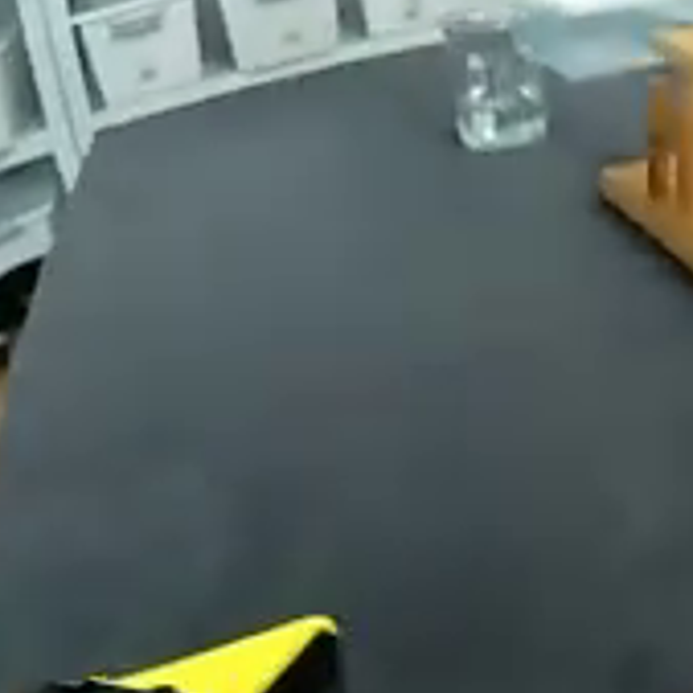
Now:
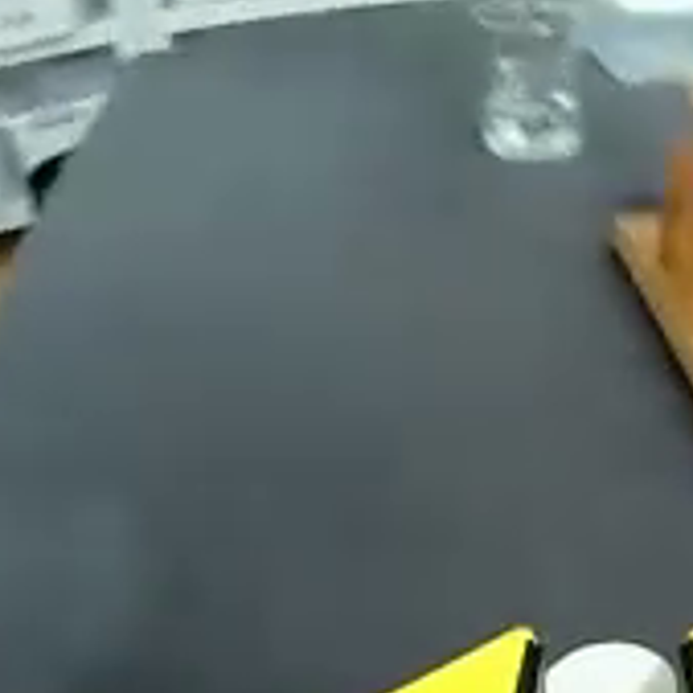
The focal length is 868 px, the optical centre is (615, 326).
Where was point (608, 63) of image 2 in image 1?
[553, 63]
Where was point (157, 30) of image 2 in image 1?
[92, 132]
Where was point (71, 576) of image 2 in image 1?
[163, 523]
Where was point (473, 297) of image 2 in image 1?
[488, 250]
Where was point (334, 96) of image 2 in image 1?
[307, 128]
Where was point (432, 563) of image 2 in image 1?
[512, 443]
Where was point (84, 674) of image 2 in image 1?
[194, 599]
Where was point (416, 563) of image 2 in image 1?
[497, 446]
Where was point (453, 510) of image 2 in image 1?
[519, 402]
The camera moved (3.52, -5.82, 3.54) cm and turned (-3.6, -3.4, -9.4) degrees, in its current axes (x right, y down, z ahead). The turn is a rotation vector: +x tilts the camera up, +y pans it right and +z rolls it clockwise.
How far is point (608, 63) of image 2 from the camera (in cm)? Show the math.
Match in image 1: (553, 63)
Lens distortion: too large to triangulate
Depth ≈ 63.1 cm
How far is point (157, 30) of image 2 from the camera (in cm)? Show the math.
Match in image 1: (92, 132)
Lens distortion: too large to triangulate
Depth ≈ 165.4 cm
